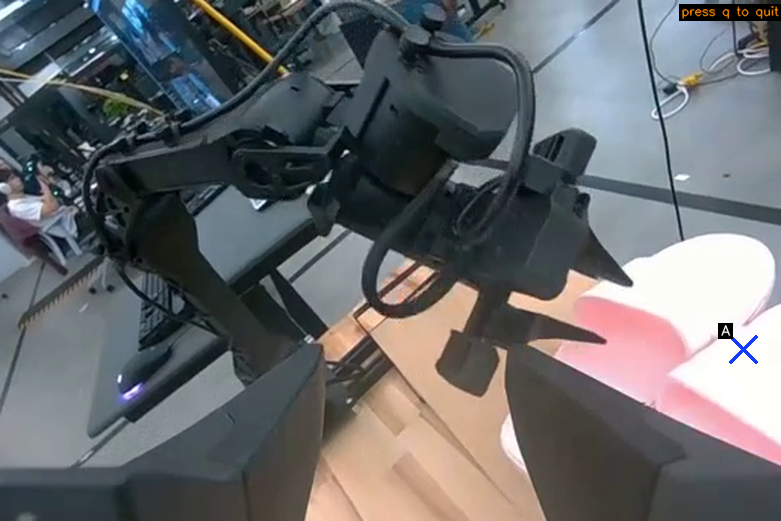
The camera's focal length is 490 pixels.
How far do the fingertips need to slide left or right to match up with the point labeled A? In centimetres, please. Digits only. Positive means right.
+21.6
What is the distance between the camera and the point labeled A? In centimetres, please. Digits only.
30.0
